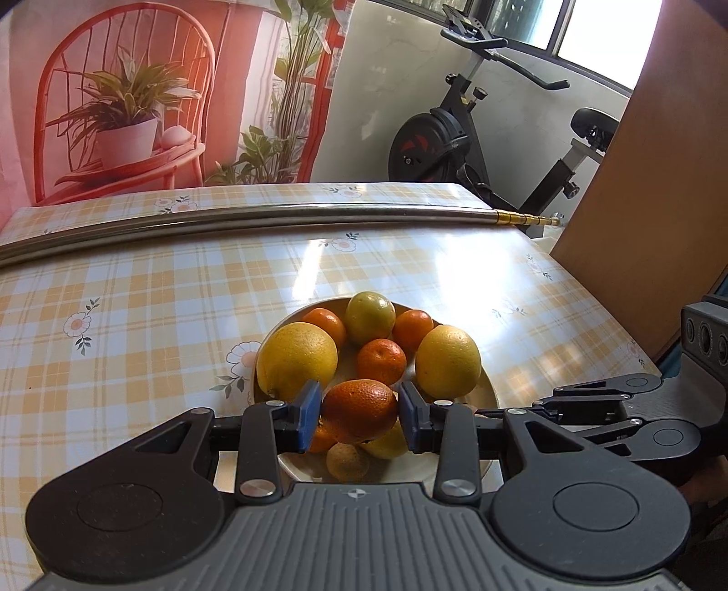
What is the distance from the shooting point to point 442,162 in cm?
121.3

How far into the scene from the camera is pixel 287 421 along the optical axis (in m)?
0.104

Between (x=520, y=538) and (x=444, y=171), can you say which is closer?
(x=520, y=538)

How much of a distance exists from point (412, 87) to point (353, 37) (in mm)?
402

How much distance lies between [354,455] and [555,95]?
1429 mm

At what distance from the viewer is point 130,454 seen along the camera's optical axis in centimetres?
6.1

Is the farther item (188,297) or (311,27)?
(311,27)

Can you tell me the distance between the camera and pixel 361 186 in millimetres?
577

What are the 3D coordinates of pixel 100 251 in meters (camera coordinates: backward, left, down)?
(-0.302, 0.293, -0.065)

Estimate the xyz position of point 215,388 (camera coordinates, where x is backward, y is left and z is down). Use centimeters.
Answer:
(-23.6, 10.6, 6.0)

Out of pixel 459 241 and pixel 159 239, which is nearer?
pixel 159 239

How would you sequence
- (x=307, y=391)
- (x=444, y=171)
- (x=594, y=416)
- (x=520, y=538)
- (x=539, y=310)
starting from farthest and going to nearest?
(x=444, y=171) → (x=539, y=310) → (x=594, y=416) → (x=307, y=391) → (x=520, y=538)

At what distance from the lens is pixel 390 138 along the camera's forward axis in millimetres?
1537

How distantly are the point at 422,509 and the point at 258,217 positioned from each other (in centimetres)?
38.6

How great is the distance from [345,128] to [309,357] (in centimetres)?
147.4

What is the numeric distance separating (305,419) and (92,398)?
8.06 inches

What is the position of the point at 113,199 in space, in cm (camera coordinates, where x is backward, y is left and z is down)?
(-38.6, 35.8, -16.1)

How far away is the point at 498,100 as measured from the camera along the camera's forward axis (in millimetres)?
1195

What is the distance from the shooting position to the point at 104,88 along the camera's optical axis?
0.368 metres

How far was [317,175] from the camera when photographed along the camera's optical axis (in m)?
1.517

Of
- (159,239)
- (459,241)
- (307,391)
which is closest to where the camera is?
(307,391)

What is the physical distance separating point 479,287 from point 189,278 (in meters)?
0.344

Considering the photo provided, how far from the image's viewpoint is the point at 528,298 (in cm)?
43.3
